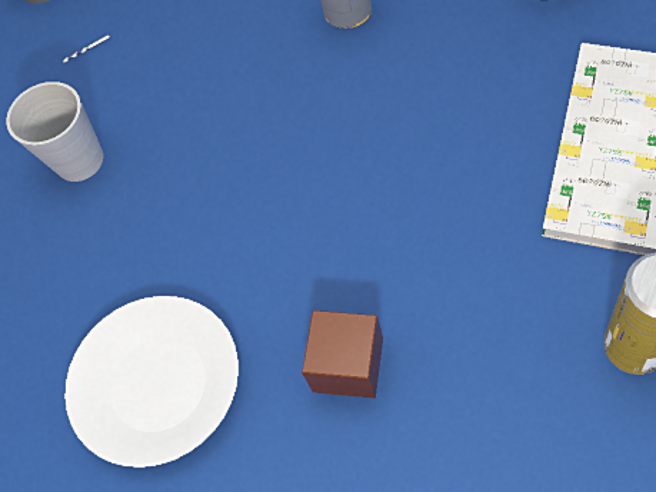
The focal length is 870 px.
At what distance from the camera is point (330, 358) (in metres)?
0.718

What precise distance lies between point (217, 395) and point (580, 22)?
1.739 ft

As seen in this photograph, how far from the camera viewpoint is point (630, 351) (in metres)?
0.684

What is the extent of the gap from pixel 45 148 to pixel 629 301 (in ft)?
1.782

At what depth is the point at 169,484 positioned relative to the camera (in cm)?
74.9

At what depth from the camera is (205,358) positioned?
790 mm

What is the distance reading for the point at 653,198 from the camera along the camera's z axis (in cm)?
78.0

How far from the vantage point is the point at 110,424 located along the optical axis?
2.536ft

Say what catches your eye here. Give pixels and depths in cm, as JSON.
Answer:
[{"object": "book", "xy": [642, 153], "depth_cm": 80.2}, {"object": "cup", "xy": [50, 119], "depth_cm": 89.1}]

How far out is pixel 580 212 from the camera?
0.785 metres

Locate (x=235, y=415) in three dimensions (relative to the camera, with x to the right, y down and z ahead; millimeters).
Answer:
(-81, 148, 768)

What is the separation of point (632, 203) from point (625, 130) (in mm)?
79

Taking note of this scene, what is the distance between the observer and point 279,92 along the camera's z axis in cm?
91.8

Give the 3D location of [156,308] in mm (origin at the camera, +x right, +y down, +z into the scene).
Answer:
(-156, 57, 806)
